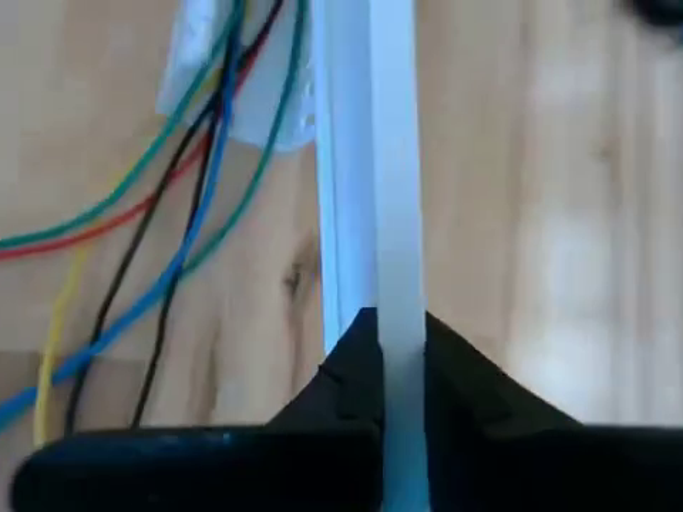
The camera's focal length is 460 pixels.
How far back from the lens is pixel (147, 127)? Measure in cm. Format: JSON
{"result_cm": 15.6}
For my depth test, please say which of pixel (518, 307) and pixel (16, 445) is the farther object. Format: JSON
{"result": "pixel (518, 307)"}
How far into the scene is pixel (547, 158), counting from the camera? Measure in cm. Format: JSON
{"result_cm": 28.1}
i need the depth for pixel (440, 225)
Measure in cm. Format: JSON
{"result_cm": 22.4}
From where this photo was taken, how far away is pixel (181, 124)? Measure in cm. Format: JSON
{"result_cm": 16.2}
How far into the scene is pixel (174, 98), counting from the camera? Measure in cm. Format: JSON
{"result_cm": 16.2}
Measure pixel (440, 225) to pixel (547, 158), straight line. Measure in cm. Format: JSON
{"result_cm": 10.7}
